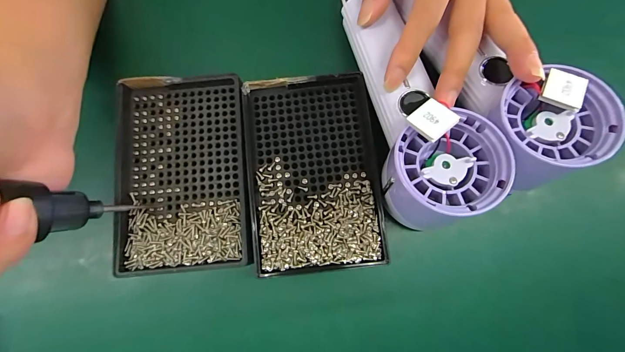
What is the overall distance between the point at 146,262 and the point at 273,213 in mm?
92

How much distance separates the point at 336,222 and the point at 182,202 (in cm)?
11.2

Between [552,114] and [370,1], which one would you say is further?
[370,1]

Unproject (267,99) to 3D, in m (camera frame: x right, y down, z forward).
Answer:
(-0.035, -0.058, 0.223)

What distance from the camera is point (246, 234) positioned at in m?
0.196

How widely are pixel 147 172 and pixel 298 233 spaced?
12.1 centimetres

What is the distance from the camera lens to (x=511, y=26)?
0.592 feet

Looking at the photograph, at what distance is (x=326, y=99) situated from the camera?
0.222m

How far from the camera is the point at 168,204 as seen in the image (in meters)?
0.212

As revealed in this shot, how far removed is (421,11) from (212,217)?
0.629 feet

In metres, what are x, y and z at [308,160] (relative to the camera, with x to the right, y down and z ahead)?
(-0.003, -0.011, 0.213)

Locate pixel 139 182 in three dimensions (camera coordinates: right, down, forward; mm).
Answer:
(-127, 5, 216)

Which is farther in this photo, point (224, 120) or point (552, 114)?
point (224, 120)

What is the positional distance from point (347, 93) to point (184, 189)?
0.140m

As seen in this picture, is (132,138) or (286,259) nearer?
(286,259)

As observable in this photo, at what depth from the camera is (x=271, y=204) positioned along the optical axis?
0.207 meters

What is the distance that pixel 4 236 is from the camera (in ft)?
0.398

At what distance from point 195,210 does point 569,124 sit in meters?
0.243

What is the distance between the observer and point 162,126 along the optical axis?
22.2cm

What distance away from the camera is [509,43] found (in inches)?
7.03

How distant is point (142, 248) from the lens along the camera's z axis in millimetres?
202
